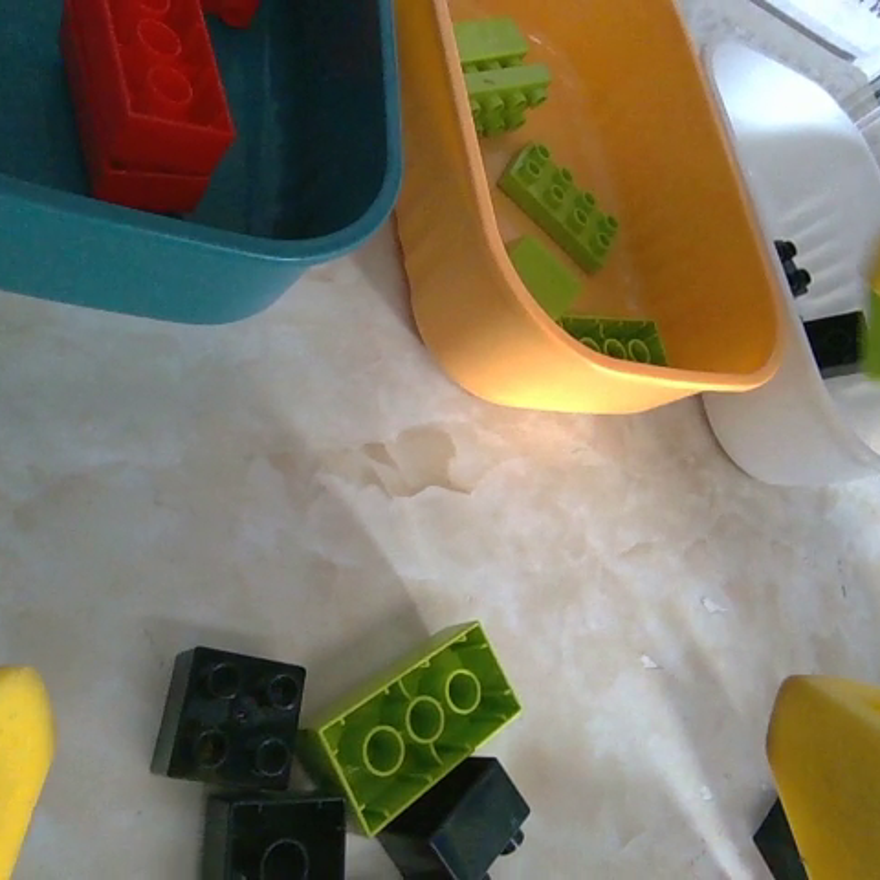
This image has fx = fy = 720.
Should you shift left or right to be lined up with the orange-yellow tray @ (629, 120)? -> To grasp the orange-yellow tray @ (629, 120), the jaws have to slide right.
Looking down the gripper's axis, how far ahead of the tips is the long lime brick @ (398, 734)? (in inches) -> Ignoring sideways offset, the long lime brick @ (398, 734) is ahead of the fingertips along the approach axis by 3.1 in.
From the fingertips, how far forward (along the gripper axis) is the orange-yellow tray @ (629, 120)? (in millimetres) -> In the pointing direction, the distance still to close between the jaws and the orange-yellow tray @ (629, 120) is 339 mm.
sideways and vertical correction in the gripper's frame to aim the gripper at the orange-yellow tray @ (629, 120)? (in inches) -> The alignment correction needed for the orange-yellow tray @ (629, 120) in the gripper's own frame is 4.5 in to the right and 2.4 in up.
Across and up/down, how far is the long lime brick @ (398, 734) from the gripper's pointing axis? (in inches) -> To line the gripper up with the long lime brick @ (398, 734) in its own frame, it should move 0.1 in to the left and 3.6 in down.
